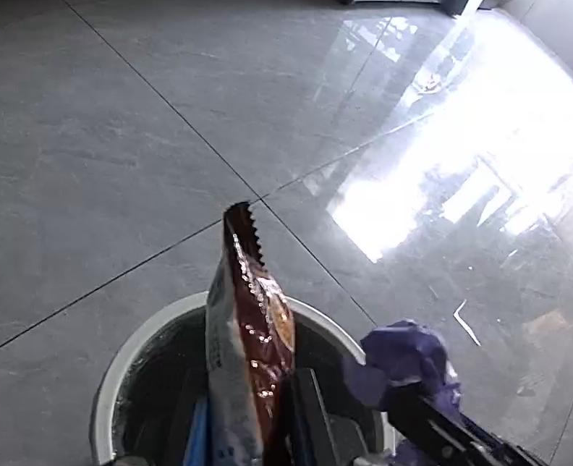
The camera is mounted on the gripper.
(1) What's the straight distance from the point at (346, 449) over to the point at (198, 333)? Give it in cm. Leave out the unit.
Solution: 32.2
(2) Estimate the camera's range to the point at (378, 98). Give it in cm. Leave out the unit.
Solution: 121.3
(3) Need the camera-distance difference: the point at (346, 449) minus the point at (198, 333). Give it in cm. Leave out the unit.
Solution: -30.5
